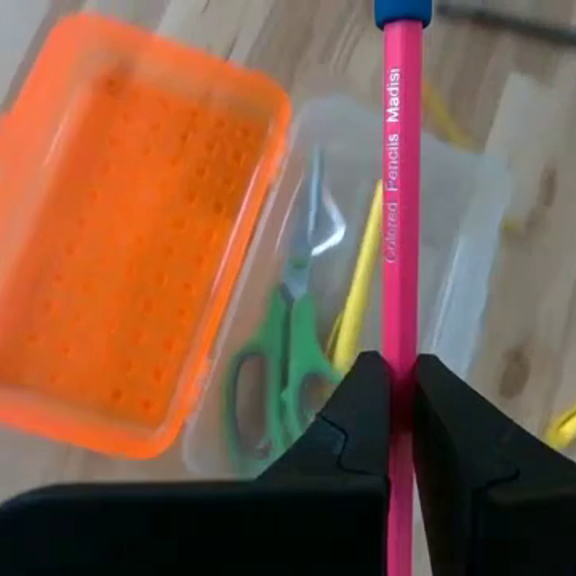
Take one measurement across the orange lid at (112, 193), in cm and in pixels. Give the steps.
Real span ≈ 21.7 cm
Edges: (30, 431), (165, 41)
Span in pixels = √((165 - 30)² + (431 - 41)²) = 413 px
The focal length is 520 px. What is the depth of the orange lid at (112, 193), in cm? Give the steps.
Distance = focal length × real span / span in pixels = 520 × 21.7 / 413 = 27.3 cm
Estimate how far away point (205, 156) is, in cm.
31.1
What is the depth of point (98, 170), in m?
0.297
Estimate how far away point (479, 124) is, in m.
0.353
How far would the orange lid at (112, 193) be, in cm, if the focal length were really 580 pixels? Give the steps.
Distance = focal length × real span / span in pixels = 580 × 21.7 / 413 = 30.5 cm
